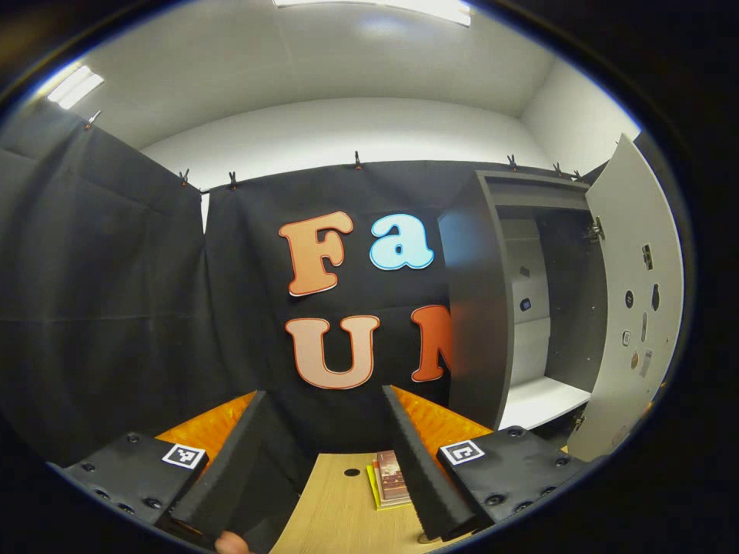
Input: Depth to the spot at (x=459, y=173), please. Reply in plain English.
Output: Looks like 37.3 in.
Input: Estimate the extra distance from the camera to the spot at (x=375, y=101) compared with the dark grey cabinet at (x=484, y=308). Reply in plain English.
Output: About 31.2 in further away.
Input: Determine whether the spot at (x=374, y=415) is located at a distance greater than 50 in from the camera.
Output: No.
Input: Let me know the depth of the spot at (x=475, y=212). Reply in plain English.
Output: Its depth is about 18.6 in.
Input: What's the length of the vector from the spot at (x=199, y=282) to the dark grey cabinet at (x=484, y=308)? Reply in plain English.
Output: The distance is about 36.2 in.
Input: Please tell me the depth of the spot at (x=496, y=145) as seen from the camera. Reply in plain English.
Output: The spot at (x=496, y=145) sits about 52.1 in away.
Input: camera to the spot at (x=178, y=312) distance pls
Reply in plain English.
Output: 23.8 in or so.
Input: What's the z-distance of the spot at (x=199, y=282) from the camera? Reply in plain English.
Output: Close to 29.8 in.
